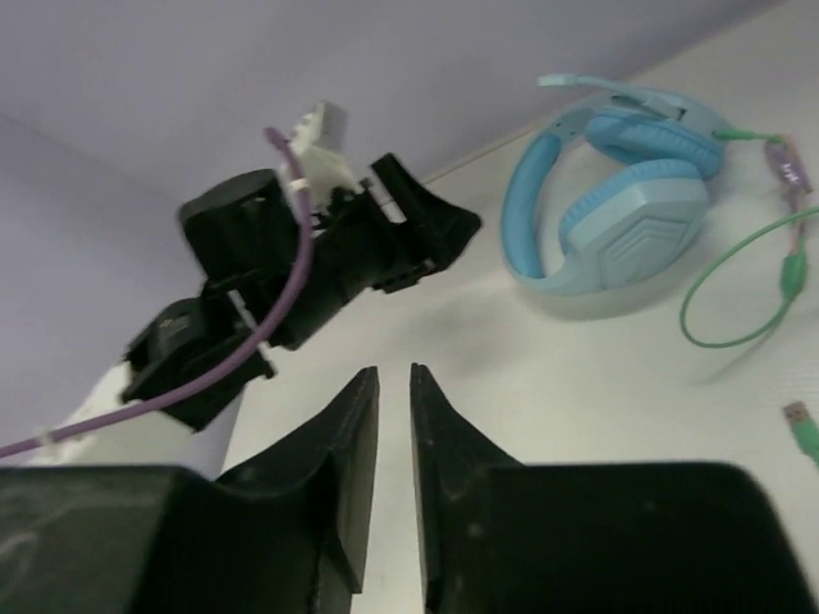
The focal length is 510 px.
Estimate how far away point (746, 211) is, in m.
0.380
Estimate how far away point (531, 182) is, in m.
0.500
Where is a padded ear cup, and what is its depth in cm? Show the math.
Position in the image: (630, 137)
Edges: (588, 124), (721, 164)
Size in pixels = √((721 - 588)² + (164 - 124)²) = 139 px
Real size ≈ 10.5 cm
Depth = focal length · real size / size in pixels = 510 · 10.5 / 139 = 38.5 cm
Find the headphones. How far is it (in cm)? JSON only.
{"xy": [637, 220], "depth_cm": 34.5}
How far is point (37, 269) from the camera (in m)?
0.763
